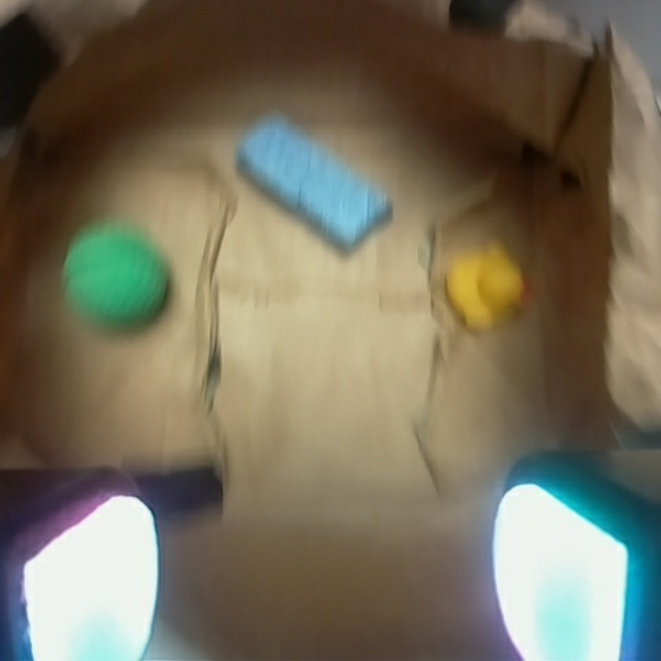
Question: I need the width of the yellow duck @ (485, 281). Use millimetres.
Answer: Probably around 31 mm.

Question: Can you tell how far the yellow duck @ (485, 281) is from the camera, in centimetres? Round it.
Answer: About 19 cm.

